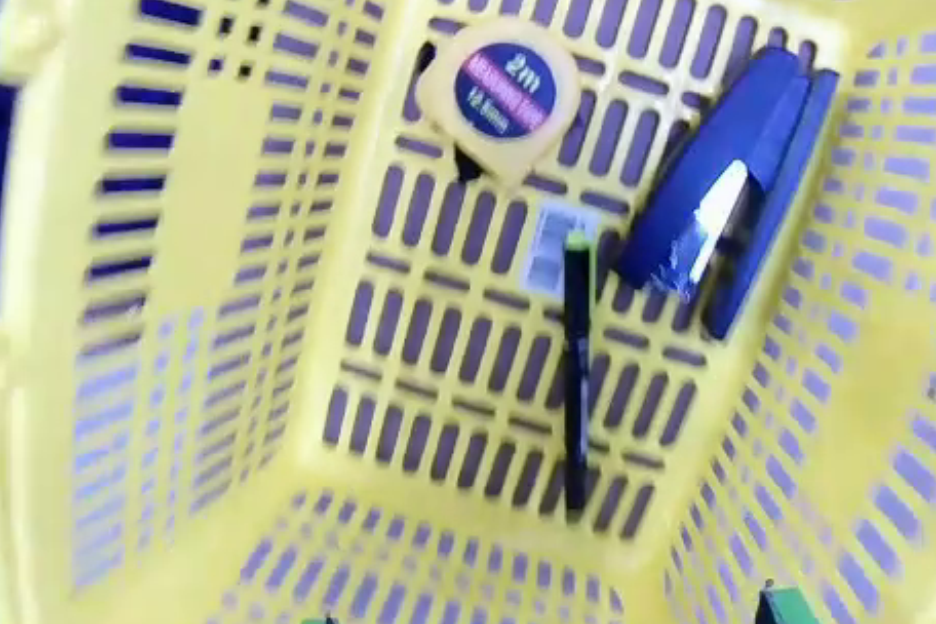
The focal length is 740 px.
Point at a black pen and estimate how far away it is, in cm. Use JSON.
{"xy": [577, 255], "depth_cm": 30.1}
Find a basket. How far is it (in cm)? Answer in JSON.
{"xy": [263, 386], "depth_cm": 30.3}
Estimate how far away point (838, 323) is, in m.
0.247
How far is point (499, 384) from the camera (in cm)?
33.9
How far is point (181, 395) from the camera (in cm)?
24.0
